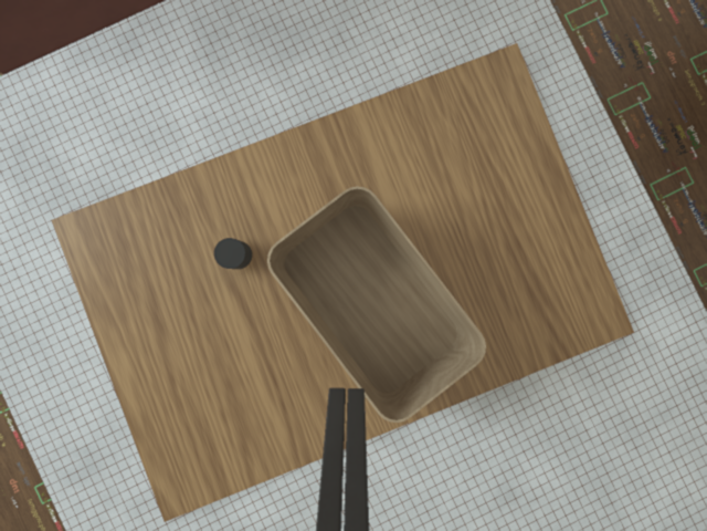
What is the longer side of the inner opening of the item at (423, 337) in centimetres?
15.0
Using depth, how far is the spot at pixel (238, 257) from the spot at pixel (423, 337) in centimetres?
17.0
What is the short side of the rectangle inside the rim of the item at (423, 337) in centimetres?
8.8
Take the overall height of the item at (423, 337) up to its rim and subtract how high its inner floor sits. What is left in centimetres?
6.9
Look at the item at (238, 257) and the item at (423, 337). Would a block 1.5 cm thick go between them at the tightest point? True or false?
true
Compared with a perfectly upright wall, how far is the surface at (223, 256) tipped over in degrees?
90
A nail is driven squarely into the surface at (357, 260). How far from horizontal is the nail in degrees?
90
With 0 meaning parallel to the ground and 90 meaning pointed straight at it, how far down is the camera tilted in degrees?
88
